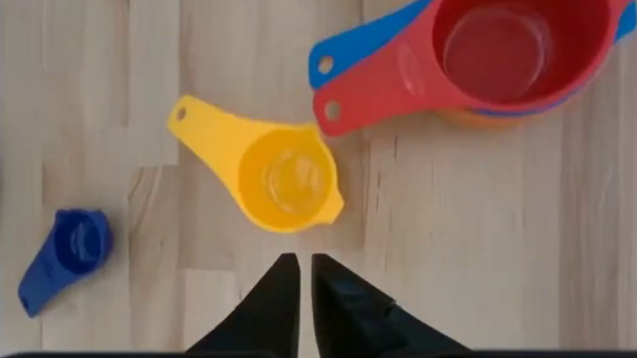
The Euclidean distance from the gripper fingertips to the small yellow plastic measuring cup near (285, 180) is 17 cm.
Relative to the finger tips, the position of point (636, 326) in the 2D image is lower.
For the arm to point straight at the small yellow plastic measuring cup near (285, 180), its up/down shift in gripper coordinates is 3 cm down.
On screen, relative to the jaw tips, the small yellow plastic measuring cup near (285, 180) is higher.
